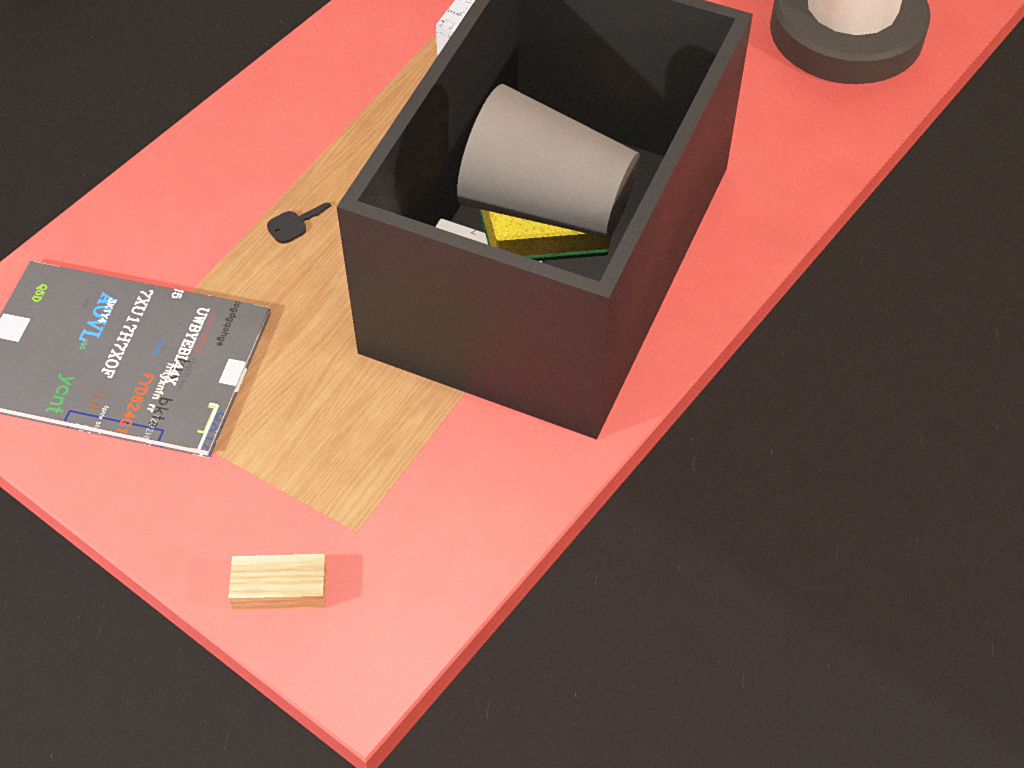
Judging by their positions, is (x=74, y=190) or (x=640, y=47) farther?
(x=74, y=190)

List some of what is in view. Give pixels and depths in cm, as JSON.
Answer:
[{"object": "book", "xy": [124, 357], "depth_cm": 114.7}, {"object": "key", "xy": [292, 224], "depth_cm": 123.2}]

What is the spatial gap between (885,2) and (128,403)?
28.45 inches

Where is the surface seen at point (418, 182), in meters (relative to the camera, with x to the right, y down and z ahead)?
(-0.071, -0.152, 1.129)

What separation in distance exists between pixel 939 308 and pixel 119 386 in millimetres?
1262

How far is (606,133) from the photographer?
4.214ft

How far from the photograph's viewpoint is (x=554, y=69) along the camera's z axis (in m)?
1.251

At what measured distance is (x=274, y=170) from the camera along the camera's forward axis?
1273mm

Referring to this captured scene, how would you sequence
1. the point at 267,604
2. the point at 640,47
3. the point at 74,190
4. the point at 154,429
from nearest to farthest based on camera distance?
the point at 267,604 → the point at 154,429 → the point at 640,47 → the point at 74,190

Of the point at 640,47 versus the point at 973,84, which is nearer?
the point at 640,47

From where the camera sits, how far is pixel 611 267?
99.0cm

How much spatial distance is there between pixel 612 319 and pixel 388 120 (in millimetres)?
390

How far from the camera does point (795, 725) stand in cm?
168.7

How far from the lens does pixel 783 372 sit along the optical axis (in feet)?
6.461

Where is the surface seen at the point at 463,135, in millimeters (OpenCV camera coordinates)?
(-39, -198, 1191)

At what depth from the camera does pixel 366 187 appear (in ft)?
3.389

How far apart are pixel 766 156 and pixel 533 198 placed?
0.321 metres

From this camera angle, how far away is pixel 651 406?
1.132 metres
